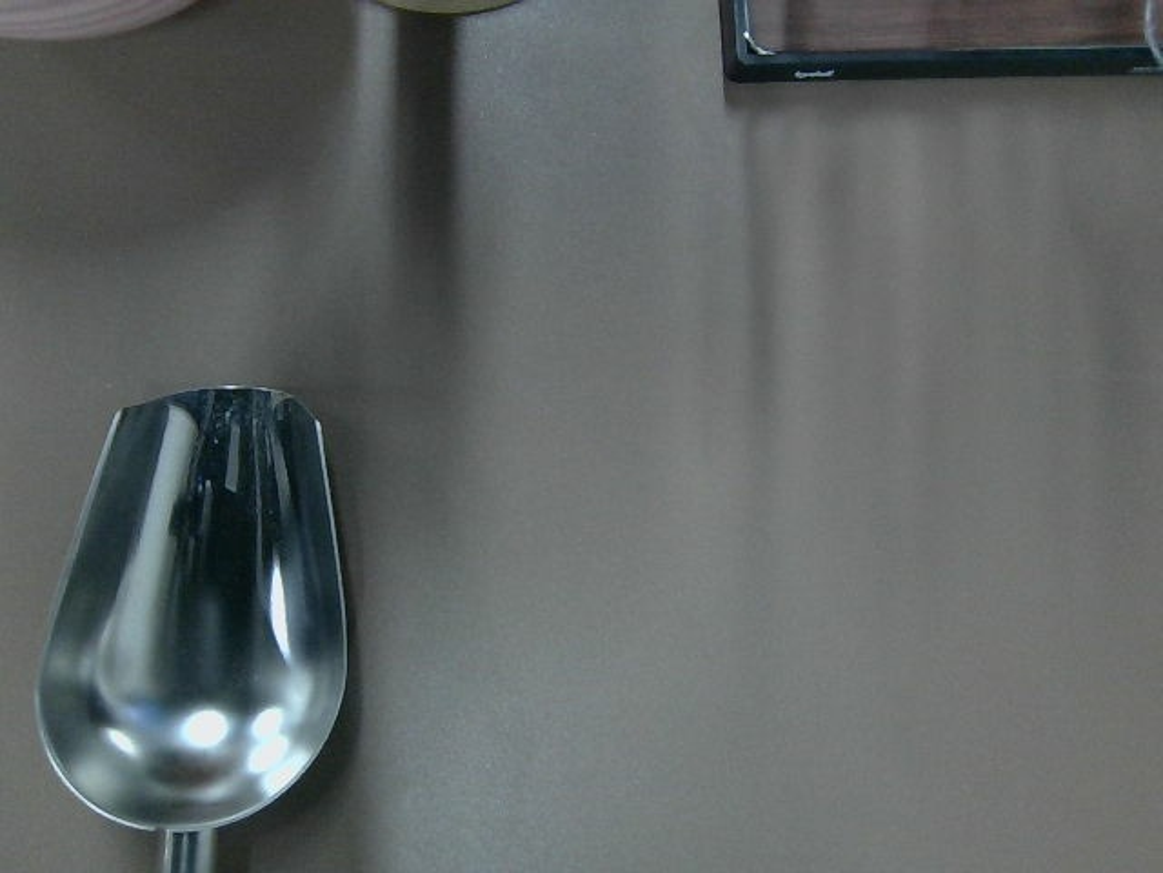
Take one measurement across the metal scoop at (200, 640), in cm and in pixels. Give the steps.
Physical size ≈ 14.7 cm
Endpoints: (155, 829), (261, 390)
Size in pixels = √((261 − 155)² + (829 − 390)²) = 452 px
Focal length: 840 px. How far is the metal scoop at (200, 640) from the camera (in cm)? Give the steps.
Depth = focal length × physical size / size in pixels = 840 × 14.7 / 452 = 27.3 cm
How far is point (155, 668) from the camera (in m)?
0.28
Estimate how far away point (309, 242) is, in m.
0.32
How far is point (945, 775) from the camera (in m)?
0.34
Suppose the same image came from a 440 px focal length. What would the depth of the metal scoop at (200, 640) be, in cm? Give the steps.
Depth = focal length × physical size / size in pixels = 440 × 14.7 / 452 = 14.3 cm
